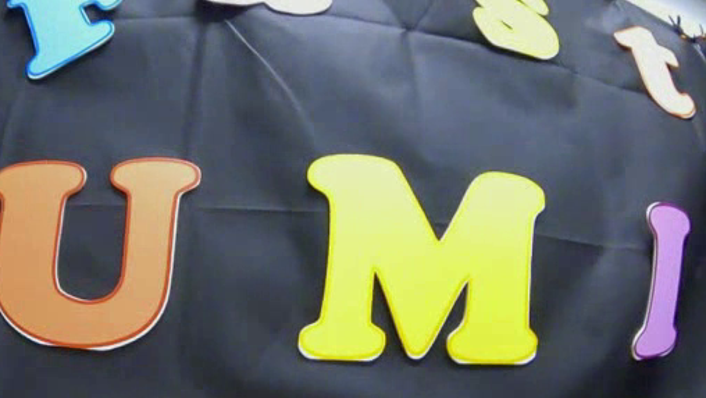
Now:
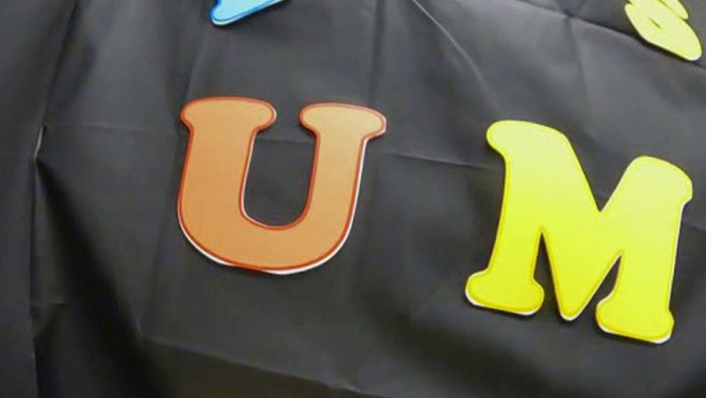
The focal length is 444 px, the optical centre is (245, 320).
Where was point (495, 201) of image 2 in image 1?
[321, 245]
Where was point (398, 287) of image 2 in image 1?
[228, 349]
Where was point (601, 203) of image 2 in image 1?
[439, 231]
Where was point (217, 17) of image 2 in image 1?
[32, 71]
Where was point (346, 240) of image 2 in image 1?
[166, 306]
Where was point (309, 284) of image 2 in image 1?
[134, 357]
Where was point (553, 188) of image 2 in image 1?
[384, 223]
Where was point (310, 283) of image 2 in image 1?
[135, 355]
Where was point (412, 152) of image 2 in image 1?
[229, 203]
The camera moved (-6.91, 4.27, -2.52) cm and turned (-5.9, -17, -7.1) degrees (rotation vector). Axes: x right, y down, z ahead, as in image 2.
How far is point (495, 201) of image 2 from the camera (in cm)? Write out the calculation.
Same point in image 1: (321, 245)
Lens distortion: too large to triangulate
Estimated depth ≈ 51.5 cm
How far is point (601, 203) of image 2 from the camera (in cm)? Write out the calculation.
Same point in image 1: (439, 231)
Lens distortion: too large to triangulate
Estimated depth ≈ 45.2 cm
